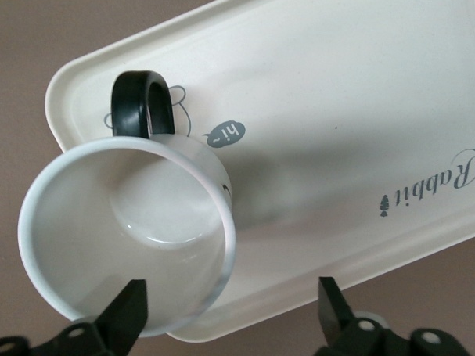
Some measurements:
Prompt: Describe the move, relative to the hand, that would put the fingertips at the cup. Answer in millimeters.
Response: 74 millimetres to the left, 34 millimetres up and 52 millimetres forward in the hand's frame.

